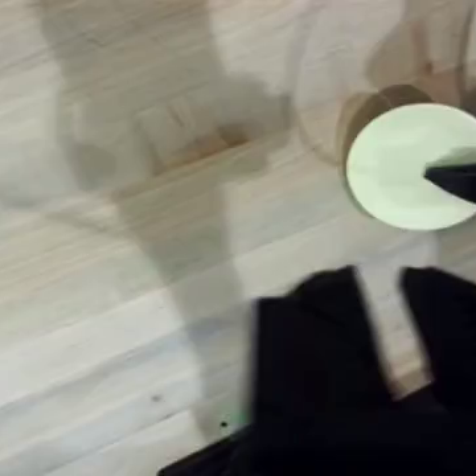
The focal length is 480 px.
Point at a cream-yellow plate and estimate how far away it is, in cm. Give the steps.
Location: (421, 136)
Edge pixels: (398, 226), (441, 105)
Size in the image = √((441 - 398)² + (226 - 105)²) = 128 px
Physical size ≈ 10.7 cm
Depth = focal length × physical size / size in the image = 480 × 10.7 / 128 = 40.1 cm
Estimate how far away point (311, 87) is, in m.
0.364
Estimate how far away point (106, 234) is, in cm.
36.0
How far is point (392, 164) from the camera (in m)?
0.390
